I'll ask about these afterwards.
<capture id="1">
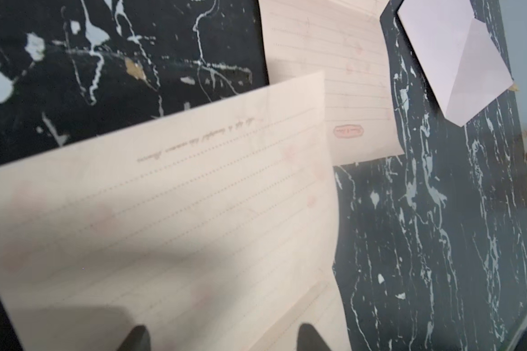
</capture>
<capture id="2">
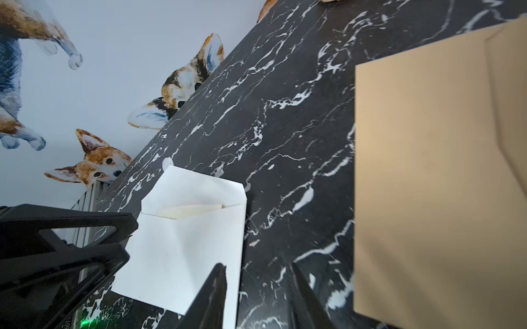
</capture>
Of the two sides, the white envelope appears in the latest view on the left.
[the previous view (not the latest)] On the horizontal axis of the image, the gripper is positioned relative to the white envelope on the left.
